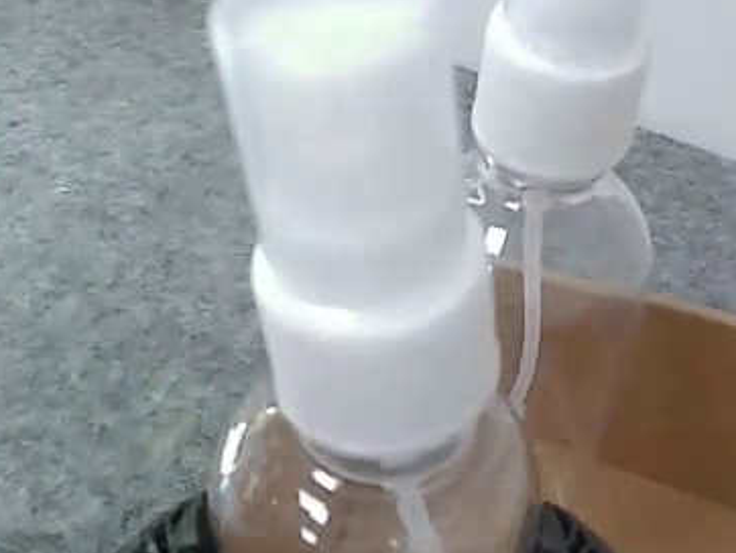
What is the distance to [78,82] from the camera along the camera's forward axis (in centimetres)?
37.5

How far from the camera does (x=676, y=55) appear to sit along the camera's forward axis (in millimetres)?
366

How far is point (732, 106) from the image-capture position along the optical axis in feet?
1.199

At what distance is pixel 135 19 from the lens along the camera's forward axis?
41.4 cm

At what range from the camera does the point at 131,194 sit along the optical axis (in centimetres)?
32.1

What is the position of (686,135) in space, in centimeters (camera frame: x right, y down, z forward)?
(13.2, -5.8, 38.4)

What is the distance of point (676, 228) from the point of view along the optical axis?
34.4cm

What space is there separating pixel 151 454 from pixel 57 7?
253 mm

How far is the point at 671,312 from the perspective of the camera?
227 millimetres

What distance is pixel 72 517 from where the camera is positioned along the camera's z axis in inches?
8.95

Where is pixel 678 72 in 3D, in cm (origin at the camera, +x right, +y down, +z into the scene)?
(12.3, -8.1, 36.9)
